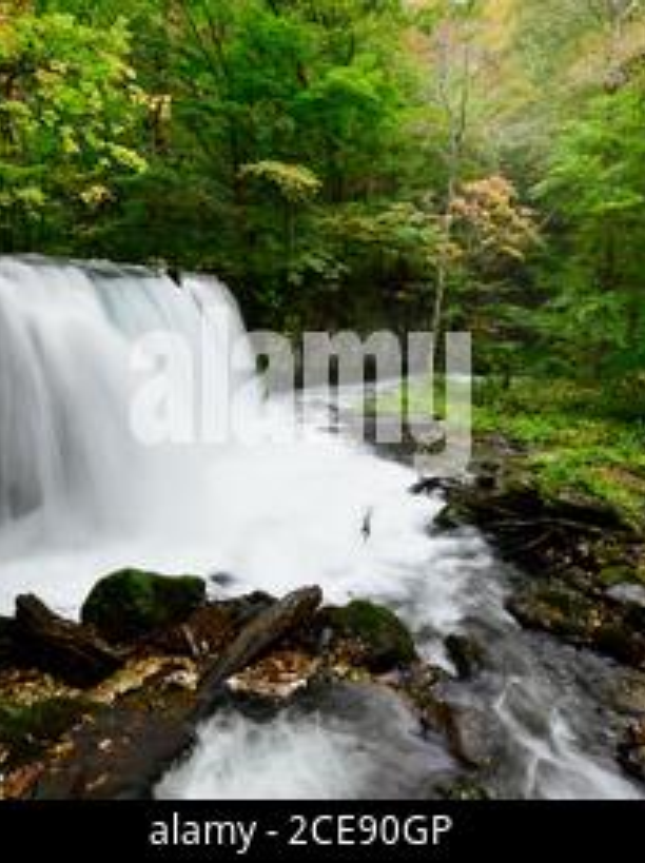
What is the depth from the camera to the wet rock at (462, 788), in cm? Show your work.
Opposite edges: (434, 791), (489, 791)
True size across the view ≈ 29.0 cm
Size in the image = 489 - 434 = 55 px
Focal length ≈ 670 px
Depth = focal length * true size / size in the image = 670 * 29.0 / 55 = 353.3 cm
